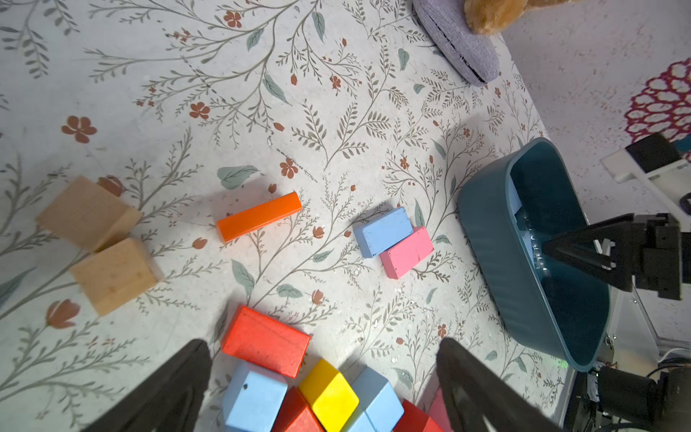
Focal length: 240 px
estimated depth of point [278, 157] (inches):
8.7
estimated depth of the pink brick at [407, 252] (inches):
9.9
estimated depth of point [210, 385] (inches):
6.9
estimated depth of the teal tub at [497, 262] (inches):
11.4
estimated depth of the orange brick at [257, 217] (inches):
7.0
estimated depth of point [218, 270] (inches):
7.4
